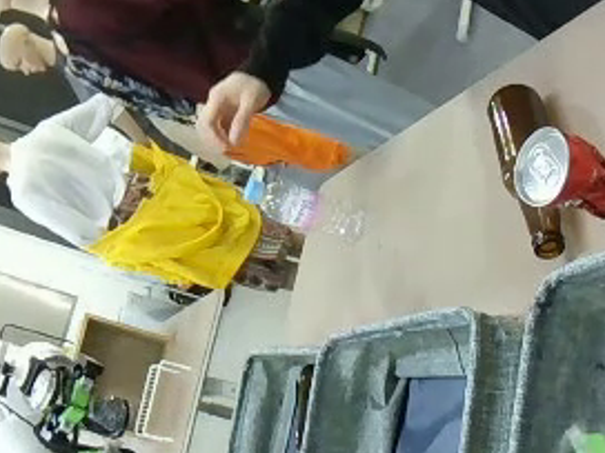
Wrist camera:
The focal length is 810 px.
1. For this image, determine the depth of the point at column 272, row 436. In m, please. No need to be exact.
Approx. 1.11m
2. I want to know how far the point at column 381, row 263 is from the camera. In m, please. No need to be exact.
Approx. 1.02m
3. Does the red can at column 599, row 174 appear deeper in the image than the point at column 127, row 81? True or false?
False
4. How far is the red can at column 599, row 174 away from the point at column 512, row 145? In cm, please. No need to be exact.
Approx. 22cm
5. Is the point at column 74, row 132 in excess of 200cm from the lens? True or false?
True
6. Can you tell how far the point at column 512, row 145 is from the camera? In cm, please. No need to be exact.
Approx. 70cm
